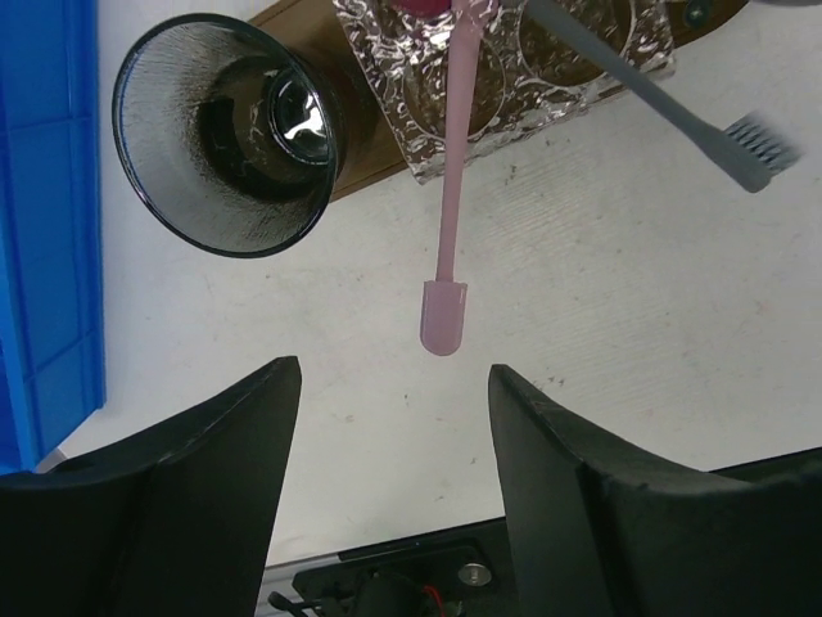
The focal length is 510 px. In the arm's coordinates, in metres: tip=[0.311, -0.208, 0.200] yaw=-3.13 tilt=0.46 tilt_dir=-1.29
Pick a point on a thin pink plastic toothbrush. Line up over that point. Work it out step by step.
Thin pink plastic toothbrush: pixel (443, 295)
Where the gripper would land: (444, 216)
Error right in the picture ≈ 0.012 m
Error up in the picture ≈ 0.009 m, after correcting for the viewing angle (in raw pixels, the point is below the landing spot)
Picture right, in the arm's axes = (cos(yaw), sin(yaw)) = (cos(-3.13), sin(-3.13)) = (-1.000, -0.012)
Picture up, in the arm's axes = (-sin(yaw), cos(yaw)) = (0.012, -1.000)
Move = error right · picture right + error up · picture up = 0.012 · (-1.000, -0.012) + 0.009 · (0.012, -1.000) = (-0.012, -0.009) m
Goal = tip + move = (0.311, -0.208) + (-0.012, -0.009) = (0.299, -0.217) m
Length of the move = √((-0.012)² + (-0.009)²) = 0.015 m
Lined up before the move (within 0.02 m)? 0.015 < 0.02, so yes
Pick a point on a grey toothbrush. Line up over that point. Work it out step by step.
Grey toothbrush: pixel (746, 151)
Where the gripper would land: (444, 216)
Error right in the picture ≈ 0.097 m
Error up in the picture ≈ 0.060 m
Picture right, in the arm's axes = (cos(yaw), sin(yaw)) = (cos(-3.13), sin(-3.13)) = (-1.000, -0.012)
Picture up, in the arm's axes = (-sin(yaw), cos(yaw)) = (0.012, -1.000)
Move = error right · picture right + error up · picture up = 0.097 · (-1.000, -0.012) + 0.060 · (0.012, -1.000) = (-0.096, -0.061) m
Goal = tip + move = (0.311, -0.208) + (-0.096, -0.061) = (0.215, -0.269) m
Length of the move = √((-0.096)² + (-0.061)²) = 0.114 m
Lined up before the move (within 0.02 m)? 0.114 ≥ 0.02, so no
